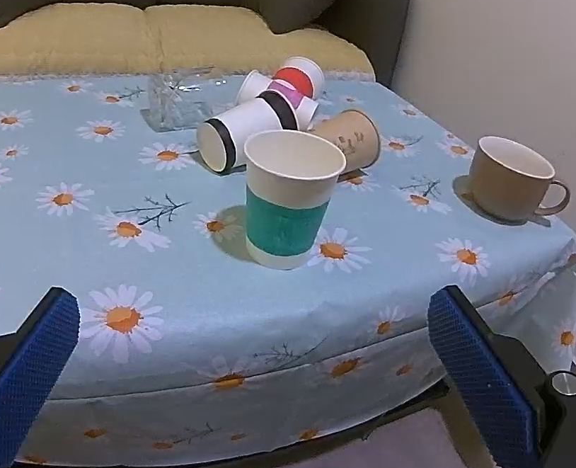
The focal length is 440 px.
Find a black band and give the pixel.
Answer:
[227, 146]

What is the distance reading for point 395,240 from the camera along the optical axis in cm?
40.1

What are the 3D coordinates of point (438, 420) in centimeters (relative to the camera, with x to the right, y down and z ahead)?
(27.3, 34.5, 71.1)

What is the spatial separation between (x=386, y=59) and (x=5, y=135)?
39.46 inches

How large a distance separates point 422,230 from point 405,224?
0.018m

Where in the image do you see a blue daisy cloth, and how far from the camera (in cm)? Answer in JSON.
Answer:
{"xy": [28, 207], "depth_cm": 34.2}

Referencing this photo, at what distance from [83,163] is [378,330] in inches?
12.92

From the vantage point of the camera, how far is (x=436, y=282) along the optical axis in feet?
1.202

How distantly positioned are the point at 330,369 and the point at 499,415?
0.948ft

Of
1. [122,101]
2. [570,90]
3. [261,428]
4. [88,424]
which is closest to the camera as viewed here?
[88,424]

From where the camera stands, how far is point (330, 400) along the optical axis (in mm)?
408

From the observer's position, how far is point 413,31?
1.073m

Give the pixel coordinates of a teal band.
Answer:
[288,204]

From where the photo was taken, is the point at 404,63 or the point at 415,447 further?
the point at 404,63

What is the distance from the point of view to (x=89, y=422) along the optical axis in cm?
29.5

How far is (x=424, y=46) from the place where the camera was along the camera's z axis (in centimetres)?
105.1

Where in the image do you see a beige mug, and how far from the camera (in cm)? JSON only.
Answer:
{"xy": [513, 178], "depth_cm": 42.1}

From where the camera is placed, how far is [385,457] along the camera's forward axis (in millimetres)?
644

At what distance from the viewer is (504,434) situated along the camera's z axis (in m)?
0.076

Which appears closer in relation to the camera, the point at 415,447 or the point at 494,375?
the point at 494,375

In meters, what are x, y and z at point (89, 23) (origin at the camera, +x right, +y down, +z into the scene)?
(-0.504, -0.523, 0.931)
